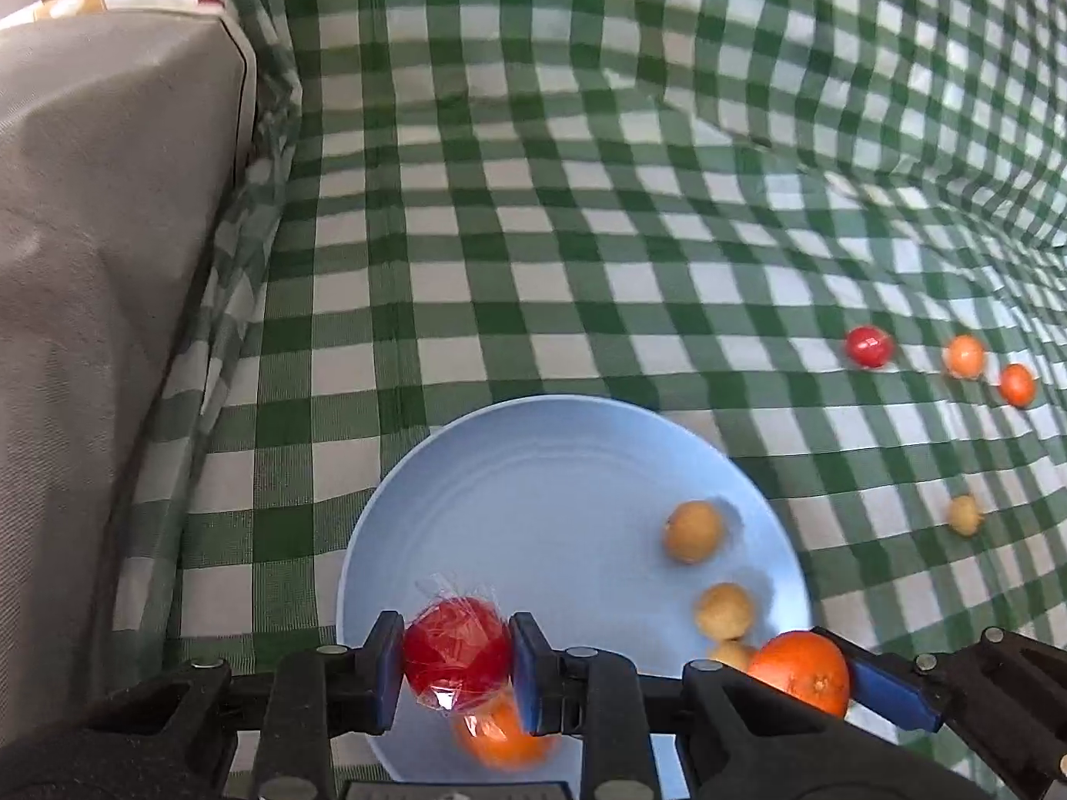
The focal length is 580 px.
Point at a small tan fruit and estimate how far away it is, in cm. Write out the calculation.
Pixel: (696, 527)
Endpoints: (694, 500), (694, 563)
Size in the image = 563 - 500 = 63 px
Physical size: about 2.7 cm
Distance from the camera = focal length * physical size / size in the image = 580 * 2.7 / 63 = 24.9 cm
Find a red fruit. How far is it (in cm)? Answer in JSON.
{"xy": [867, 346], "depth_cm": 30.4}
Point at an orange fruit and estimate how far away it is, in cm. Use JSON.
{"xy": [798, 663], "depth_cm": 14.2}
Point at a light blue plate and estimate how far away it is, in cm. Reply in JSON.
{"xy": [537, 506], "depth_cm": 24.5}
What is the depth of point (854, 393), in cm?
30.4
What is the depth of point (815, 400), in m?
0.30
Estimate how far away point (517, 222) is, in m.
0.34
